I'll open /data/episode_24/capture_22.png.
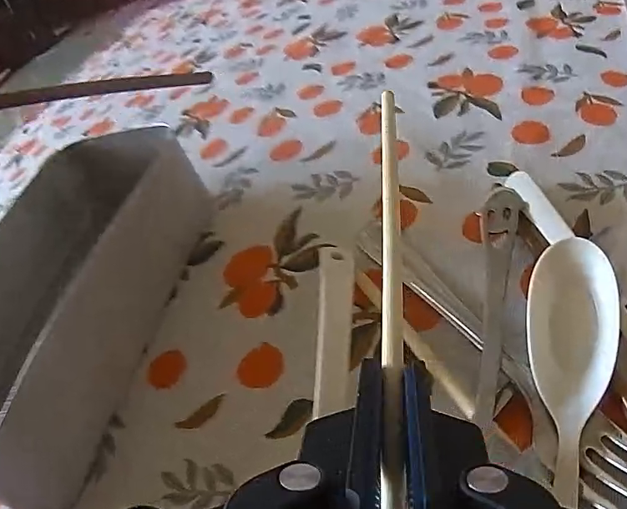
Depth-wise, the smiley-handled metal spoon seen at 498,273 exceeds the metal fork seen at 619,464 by 3 inches.
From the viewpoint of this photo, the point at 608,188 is 8 inches away.
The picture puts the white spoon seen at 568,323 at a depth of 6 inches.
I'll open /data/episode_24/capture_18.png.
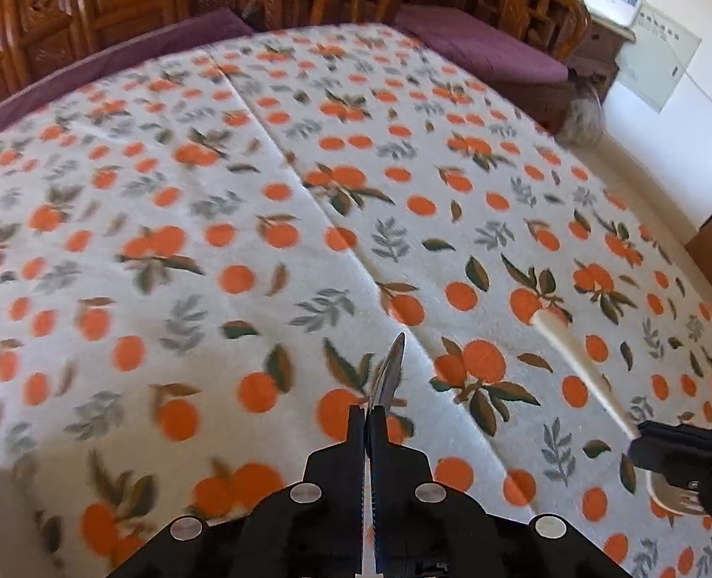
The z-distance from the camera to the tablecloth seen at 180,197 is 10 inches.
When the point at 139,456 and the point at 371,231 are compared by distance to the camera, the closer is the point at 139,456.
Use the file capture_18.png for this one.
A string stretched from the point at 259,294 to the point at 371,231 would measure 3 inches.
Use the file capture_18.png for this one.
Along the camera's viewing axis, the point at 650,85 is 42 inches out.
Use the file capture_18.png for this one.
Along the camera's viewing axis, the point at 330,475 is 3 inches out.
